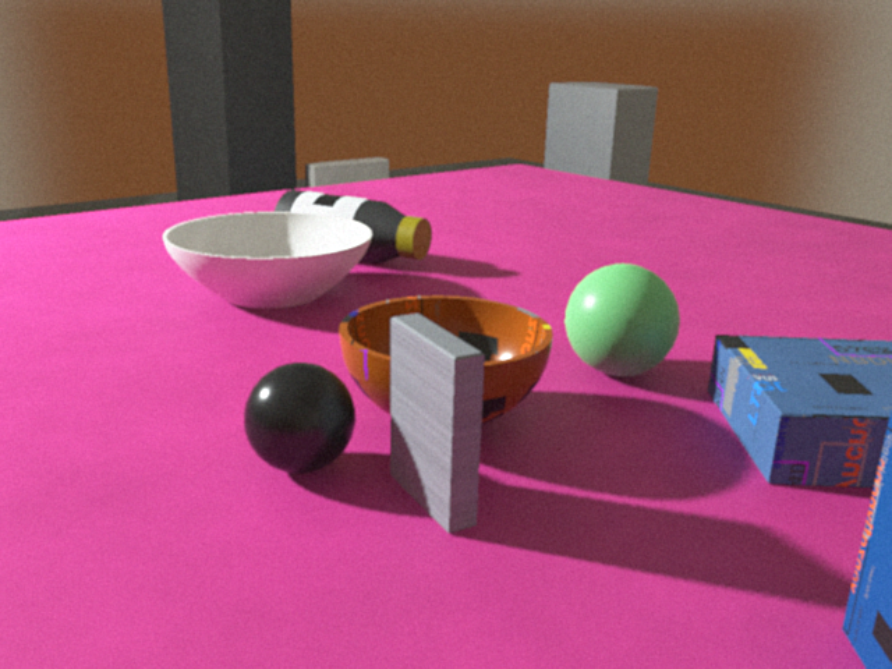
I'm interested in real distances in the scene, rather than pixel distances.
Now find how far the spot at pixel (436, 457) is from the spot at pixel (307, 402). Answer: ~5.3 cm
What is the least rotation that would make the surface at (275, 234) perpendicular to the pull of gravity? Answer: ~55 degrees
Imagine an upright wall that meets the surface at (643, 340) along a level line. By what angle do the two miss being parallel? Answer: ~2 degrees
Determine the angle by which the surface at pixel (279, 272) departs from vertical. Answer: ~28 degrees
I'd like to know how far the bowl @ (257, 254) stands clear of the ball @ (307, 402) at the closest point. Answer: ~15.1 cm
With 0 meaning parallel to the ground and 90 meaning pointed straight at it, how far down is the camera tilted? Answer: ~20 degrees
